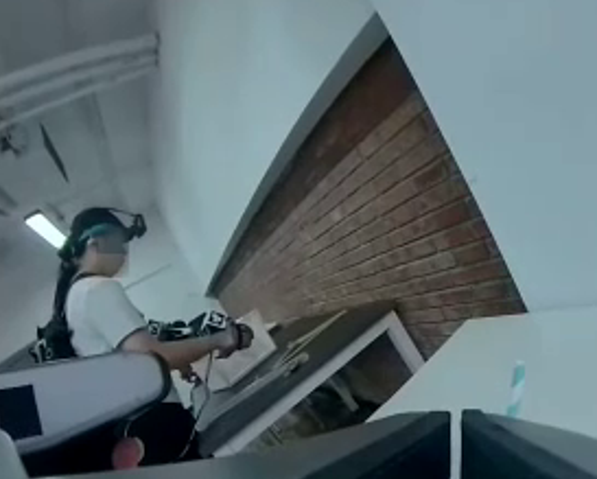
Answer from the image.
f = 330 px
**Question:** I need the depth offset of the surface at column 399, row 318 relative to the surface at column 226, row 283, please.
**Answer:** I'd say -2.78 m.

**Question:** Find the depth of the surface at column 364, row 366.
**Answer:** Somewhere near 1.69 m.

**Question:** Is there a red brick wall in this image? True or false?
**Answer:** True.

